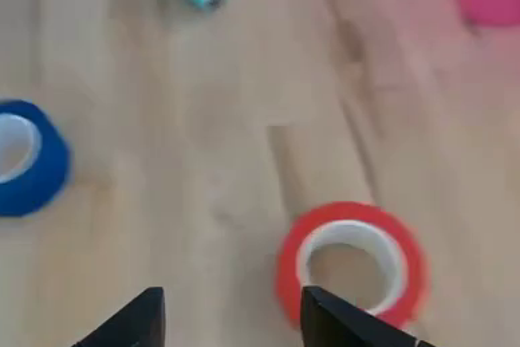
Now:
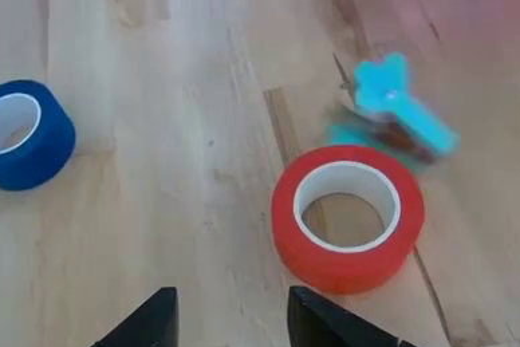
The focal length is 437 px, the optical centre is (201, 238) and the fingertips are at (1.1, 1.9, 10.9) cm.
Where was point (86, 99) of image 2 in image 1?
[83, 121]
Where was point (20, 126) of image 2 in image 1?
[13, 153]
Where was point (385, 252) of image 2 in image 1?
[388, 318]
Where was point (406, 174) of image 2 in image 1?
[410, 239]
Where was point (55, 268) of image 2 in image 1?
[48, 300]
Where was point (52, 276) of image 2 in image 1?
[48, 311]
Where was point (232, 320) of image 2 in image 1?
out of view
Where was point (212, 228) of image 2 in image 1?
[213, 272]
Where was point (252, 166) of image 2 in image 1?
[254, 208]
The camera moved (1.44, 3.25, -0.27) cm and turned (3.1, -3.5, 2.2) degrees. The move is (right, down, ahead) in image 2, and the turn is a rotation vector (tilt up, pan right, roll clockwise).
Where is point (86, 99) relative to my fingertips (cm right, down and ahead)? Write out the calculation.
Match in image 1: (83, 121)
Lens distortion: small
Corrected for the turn = (83, 121) rotated by (-3.1, 3.5, -2.2) degrees = (109, 151)
Shift in y = 151 − 99 = 52 px
Pixels from centre = 151 − 238 = -87 px
Depth = (focal length × move down − pixels from centre × move ahead) ÷ shift = (437 × 3.25 − (-87) × (-0.27)) ÷ 52 = (1420.25 − 23.49) ÷ 52 = 1396.76 ÷ 52 = 26.9 cm
Right of the camera = (x − centre x) × depth ÷ focal length = (86 − 201) × 26.9 ÷ 437 = -7.1 cm
Down from the camera = (y − centre y) × depth ÷ focal length = (99 − 238) × 26.9 ÷ 437 = -8.6 cm
From the fingertips = (right, down, depth) − fingertips = (-7.1, -8.6, 26.9) − (1.1, 1.9, 10.9) = (-8.2, -10.5, 16.0) cm
Between the fingers? no
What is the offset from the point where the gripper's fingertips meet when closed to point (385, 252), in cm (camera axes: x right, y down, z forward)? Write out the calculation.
Match in image 1: (388, 318)
Lens distortion: small
Corrected for the turn = (388, 318) rotated by (-3.1, 3.5, -2.2) degrees = (426, 337)
Shift in y = 337 − 252 = 85 px
Pixels from centre = 337 − 238 = 99 px
Depth = (focal length × move down − pixels from centre × move ahead) ÷ shift = (437 × 3.25 − 99 × (-0.27)) ÷ 85 = (1420.25 − (-26.73)) ÷ 85 = 1446.98 ÷ 85 = 17.0 cm
Right of the camera = (x − centre x) × depth ÷ focal length = (385 − 201) × 17.0 ÷ 437 = 7.2 cm
Down from the camera = (y − centre y) × depth ÷ focal length = (252 − 238) × 17.0 ÷ 437 = 0.5 cm
From the fingertips = (right, down, depth) − fingertips = (7.2, 0.5, 17.0) − (1.1, 1.9, 10.9) = (6.1, -1.4, 6.1) cm
Between the fingers? no
